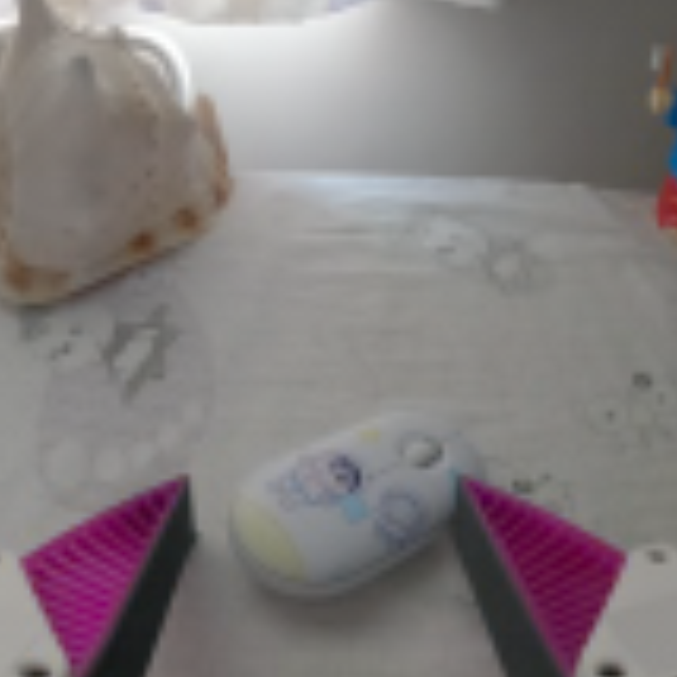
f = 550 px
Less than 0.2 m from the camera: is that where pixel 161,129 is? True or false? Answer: False.
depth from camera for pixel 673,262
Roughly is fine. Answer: ~37 cm.
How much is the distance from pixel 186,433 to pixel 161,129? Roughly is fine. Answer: ~19 cm.
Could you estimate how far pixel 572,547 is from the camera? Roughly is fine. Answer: ~11 cm.
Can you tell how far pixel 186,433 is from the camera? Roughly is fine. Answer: ~24 cm.
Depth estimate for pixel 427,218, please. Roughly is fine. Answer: ~39 cm.
